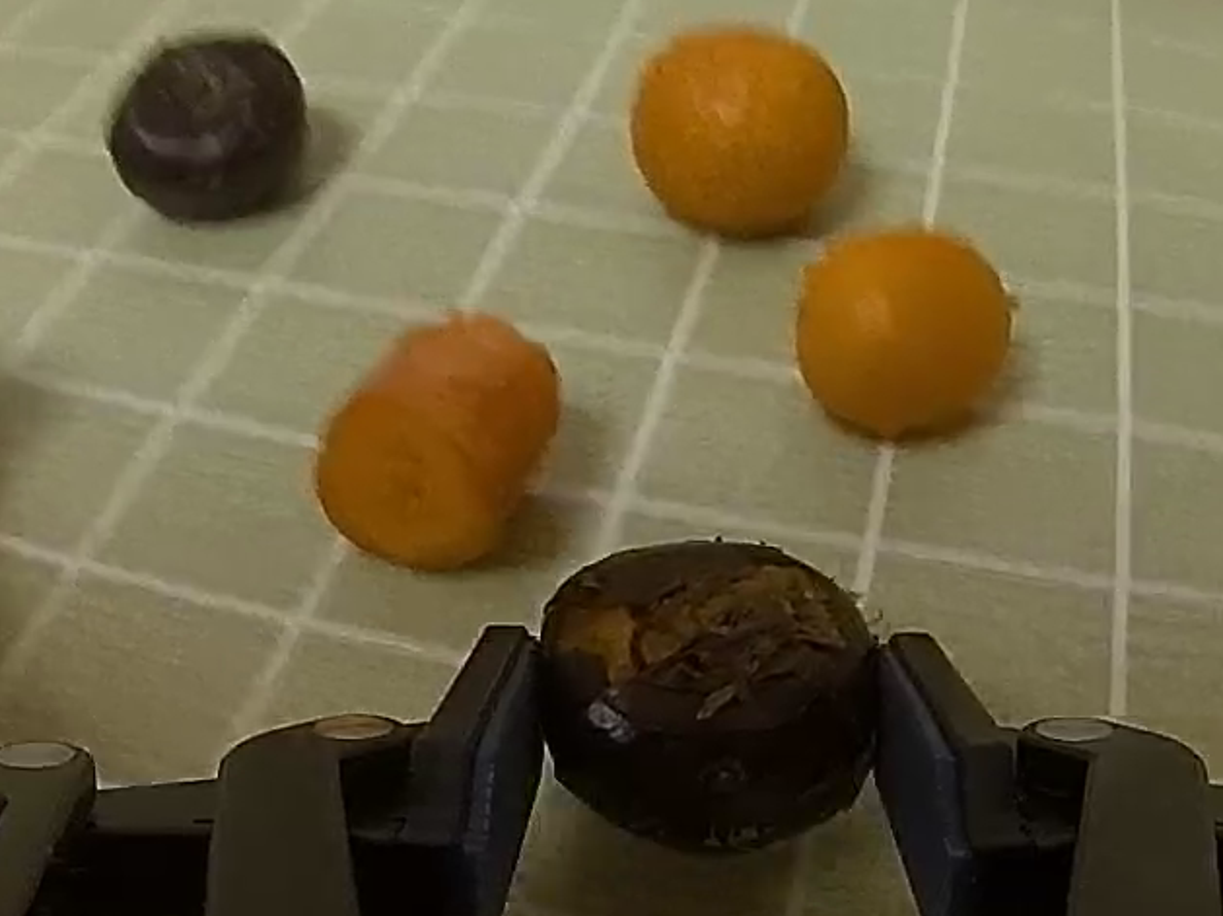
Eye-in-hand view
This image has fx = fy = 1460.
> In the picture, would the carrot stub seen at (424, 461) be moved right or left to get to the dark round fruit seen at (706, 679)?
Right
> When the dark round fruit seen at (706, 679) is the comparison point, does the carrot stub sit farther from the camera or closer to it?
Farther
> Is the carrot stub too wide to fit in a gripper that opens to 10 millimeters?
Yes
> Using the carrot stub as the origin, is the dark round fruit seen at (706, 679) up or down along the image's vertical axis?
Down
